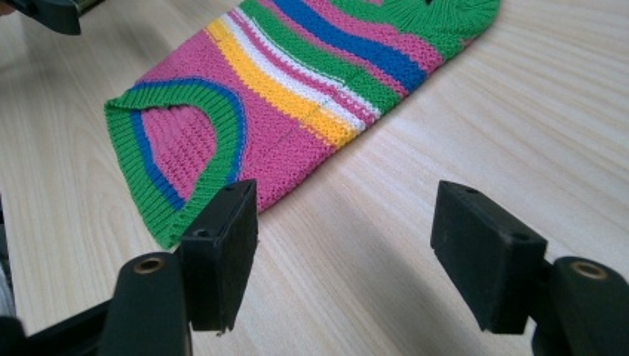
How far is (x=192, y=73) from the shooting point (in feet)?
0.734

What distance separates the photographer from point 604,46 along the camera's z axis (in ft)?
0.514

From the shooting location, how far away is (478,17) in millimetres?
177

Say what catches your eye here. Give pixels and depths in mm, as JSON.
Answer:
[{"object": "sweater", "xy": [297, 82], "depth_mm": 194}]

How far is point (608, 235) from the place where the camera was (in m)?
0.121

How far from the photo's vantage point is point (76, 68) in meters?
0.290

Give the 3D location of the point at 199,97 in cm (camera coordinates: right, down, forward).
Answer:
(-7.5, -5.3, 21.0)

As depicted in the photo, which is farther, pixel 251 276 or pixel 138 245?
pixel 138 245

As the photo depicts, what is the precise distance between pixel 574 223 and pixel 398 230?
68 mm

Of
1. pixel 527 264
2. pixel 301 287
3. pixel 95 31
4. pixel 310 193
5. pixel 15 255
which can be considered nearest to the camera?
pixel 527 264

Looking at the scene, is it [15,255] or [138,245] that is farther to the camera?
[15,255]

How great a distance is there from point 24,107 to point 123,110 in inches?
5.21

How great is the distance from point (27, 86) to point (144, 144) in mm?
190

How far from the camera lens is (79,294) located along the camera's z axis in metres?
0.176

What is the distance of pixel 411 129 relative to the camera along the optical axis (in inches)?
6.53

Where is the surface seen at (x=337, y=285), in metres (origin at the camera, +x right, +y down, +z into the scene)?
(0.010, 0.047, 0.141)

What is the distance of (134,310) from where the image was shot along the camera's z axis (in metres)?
0.054

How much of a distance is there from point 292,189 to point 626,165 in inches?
5.66
